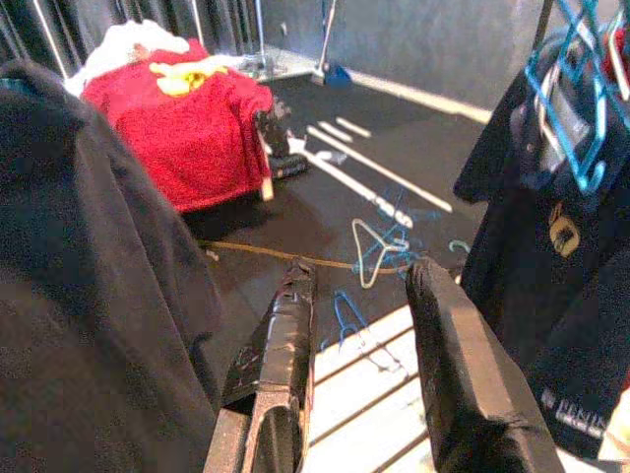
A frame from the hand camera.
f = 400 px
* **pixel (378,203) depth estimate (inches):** 60.7
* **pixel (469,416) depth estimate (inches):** 2.4
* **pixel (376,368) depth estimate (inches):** 37.9
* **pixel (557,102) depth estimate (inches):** 18.0
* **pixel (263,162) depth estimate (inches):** 50.4
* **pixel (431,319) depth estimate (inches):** 3.1
